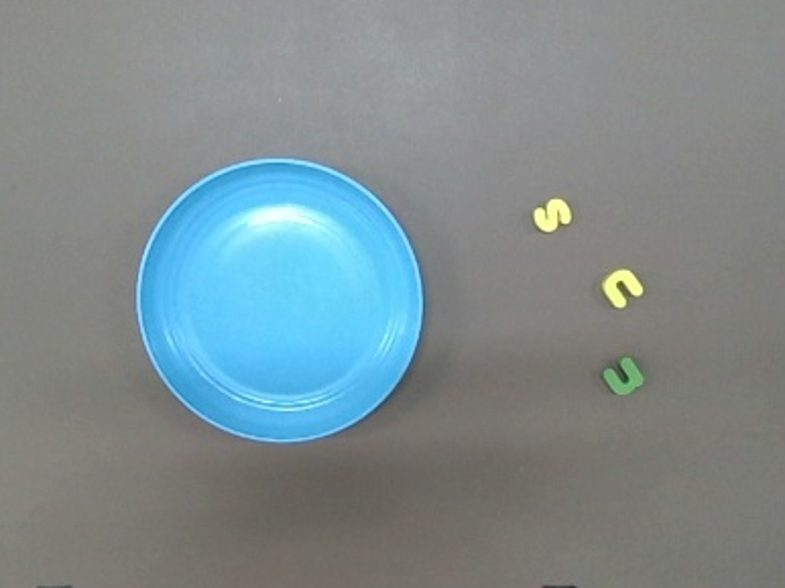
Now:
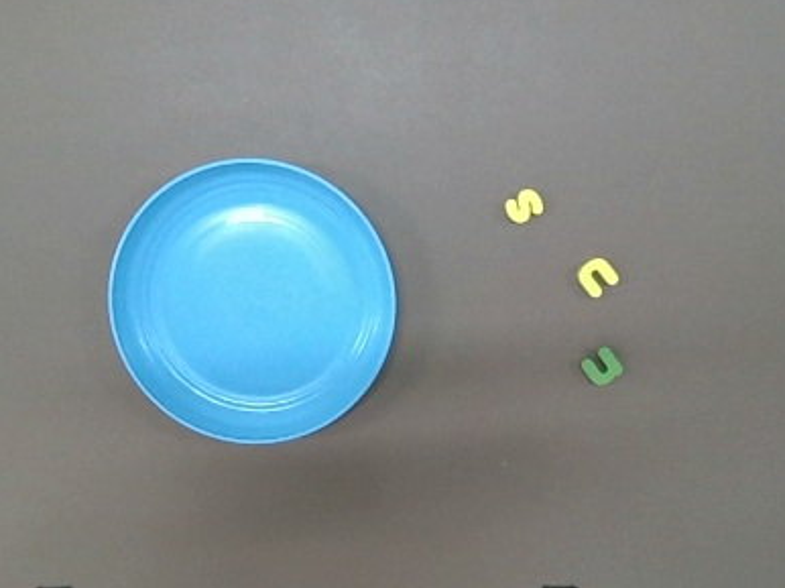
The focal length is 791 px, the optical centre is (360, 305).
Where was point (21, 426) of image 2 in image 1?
[43, 417]
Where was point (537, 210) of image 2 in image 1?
[565, 219]
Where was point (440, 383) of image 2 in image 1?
[462, 388]
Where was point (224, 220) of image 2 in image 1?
[254, 219]
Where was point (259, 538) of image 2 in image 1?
[276, 536]
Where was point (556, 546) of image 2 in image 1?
[571, 553]
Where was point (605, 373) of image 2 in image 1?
[626, 383]
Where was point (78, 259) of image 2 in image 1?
[107, 253]
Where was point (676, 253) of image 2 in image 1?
[700, 266]
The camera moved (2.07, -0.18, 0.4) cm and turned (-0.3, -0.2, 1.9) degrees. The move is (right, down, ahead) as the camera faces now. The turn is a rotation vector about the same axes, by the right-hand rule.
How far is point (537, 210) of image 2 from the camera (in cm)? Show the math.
Same point in image 1: (565, 219)
Lens distortion: small
Without the rotation = (565, 219) rotated by (0.3, 0.2, -1.9) degrees = (565, 208)
Disparity in x = 565 - 537 = 28 px
Pixels from centre = 565 - 360 = 205 px
Depth = (focal length × move right - pixels from centre × move ahead) / disparity = (791 × 2.07 - 205 × 0.4) / 28 = (1637.37 - 82) / 28 = 1555.37 / 28 = 55.5 cm
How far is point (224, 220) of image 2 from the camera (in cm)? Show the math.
Same point in image 1: (254, 219)
Lens distortion: small
Without the rotation = (254, 219) rotated by (0.3, 0.2, -1.9) degrees = (254, 218)
Disparity in x = 254 - 224 = 30 px
Pixels from centre = 254 - 360 = -106 px
Depth = (focal length × move right - pixels from centre × move ahead) / disparity = (791 × 2.07 - (-106) × 0.4) / 30 = (1637.37 - (-42.4)) / 30 = 1679.77 / 30 = 56.0 cm
